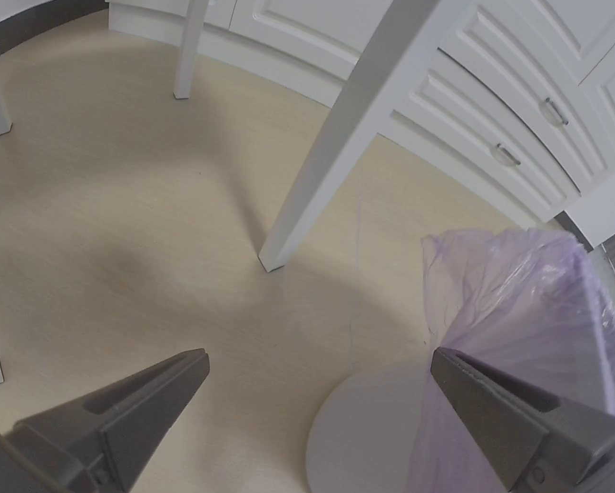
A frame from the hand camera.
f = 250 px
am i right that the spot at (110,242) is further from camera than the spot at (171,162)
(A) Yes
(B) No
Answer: B
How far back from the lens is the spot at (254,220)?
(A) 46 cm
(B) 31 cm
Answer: B
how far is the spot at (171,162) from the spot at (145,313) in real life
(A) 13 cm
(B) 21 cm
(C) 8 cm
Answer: B
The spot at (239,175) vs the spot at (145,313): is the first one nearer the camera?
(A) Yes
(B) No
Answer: B
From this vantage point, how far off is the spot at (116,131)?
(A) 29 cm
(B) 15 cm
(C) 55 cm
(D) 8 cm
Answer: A
